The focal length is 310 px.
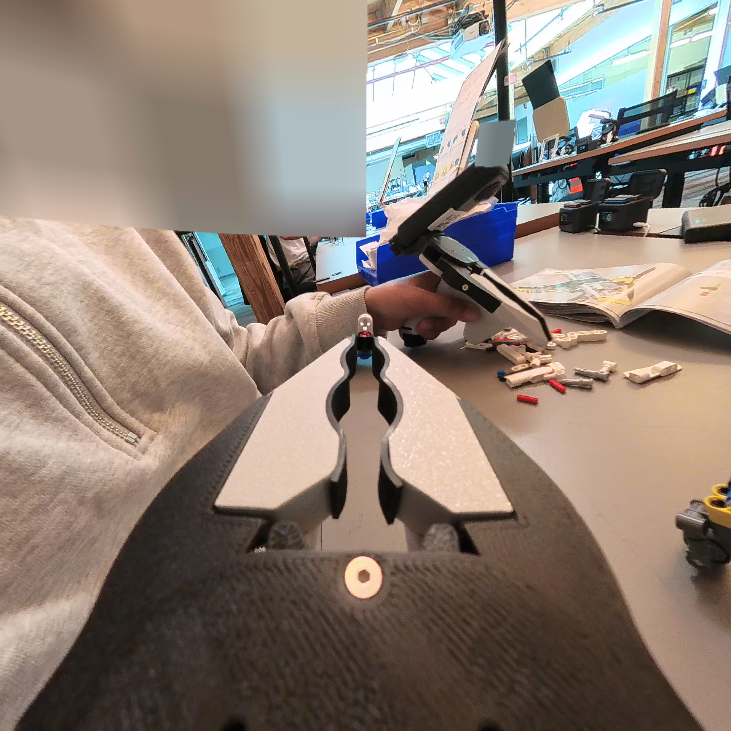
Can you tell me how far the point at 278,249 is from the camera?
1.57 meters

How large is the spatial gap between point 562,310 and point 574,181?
3587mm

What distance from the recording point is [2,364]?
126 mm

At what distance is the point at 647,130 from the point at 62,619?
3.72 meters

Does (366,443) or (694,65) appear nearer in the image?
(366,443)

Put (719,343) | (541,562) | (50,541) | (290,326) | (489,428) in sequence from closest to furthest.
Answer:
(541,562) → (489,428) → (50,541) → (719,343) → (290,326)

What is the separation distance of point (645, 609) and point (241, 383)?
11.39 inches

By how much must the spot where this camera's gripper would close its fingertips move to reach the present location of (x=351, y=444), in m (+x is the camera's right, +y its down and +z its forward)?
(-0.012, 0.082, 0.112)

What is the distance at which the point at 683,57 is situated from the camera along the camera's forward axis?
4691 millimetres

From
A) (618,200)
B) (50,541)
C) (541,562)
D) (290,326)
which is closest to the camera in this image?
(541,562)

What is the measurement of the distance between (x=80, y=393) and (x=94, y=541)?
0.07 meters

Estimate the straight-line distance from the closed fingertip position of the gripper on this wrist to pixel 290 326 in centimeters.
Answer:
25.2

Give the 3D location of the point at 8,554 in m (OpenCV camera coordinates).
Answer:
(-0.127, 0.068, 0.109)

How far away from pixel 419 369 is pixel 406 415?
0.083 feet

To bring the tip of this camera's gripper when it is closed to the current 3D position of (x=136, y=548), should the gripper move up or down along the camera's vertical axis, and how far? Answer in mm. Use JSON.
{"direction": "down", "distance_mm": 48}

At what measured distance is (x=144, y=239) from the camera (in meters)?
0.27

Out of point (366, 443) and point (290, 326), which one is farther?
point (290, 326)

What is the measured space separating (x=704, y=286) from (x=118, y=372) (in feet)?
1.55

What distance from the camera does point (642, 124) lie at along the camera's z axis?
2.41m

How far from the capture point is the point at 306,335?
36.3 centimetres

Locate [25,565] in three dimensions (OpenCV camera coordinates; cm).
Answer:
(-12.6, 7.4, 11.3)

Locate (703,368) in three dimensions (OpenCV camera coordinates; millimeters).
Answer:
(255, 2, 232)

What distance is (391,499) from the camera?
7.4 cm

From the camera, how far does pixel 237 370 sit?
0.917 ft

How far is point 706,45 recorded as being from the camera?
453.1cm

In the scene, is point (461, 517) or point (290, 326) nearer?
point (461, 517)

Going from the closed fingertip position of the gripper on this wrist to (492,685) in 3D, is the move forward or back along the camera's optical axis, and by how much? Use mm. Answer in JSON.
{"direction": "back", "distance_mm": 113}
